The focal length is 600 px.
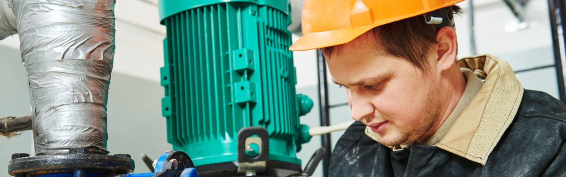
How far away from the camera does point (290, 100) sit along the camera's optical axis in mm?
1592

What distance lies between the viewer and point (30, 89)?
3.66ft

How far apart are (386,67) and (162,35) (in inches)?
122

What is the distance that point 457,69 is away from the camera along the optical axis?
44.0 inches

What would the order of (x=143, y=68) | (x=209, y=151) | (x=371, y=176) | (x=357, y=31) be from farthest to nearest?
1. (x=143, y=68)
2. (x=209, y=151)
3. (x=371, y=176)
4. (x=357, y=31)

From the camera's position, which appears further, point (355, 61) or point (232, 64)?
point (232, 64)

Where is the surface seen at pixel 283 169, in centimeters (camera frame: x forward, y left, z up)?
(152, 0, -20)

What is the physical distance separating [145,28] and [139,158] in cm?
83

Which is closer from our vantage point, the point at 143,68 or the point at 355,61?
the point at 355,61

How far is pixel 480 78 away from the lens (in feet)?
4.00

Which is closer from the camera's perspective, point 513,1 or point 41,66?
point 41,66

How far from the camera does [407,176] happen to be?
110cm

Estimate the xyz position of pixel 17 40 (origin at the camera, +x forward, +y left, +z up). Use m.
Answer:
(3.02, 1.38, 0.25)

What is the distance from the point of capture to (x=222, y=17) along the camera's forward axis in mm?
1513

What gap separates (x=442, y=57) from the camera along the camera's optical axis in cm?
106

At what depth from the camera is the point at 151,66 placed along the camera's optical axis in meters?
3.79

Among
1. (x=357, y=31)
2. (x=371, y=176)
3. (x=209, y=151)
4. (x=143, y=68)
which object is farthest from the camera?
(x=143, y=68)

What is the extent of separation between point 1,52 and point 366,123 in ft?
8.07

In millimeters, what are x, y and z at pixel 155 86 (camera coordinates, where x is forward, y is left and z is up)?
(3792, 814, 14)

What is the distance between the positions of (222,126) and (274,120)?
13 cm

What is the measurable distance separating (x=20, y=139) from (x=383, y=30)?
241cm

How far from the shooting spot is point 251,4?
1.52m

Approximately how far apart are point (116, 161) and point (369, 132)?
19.5 inches
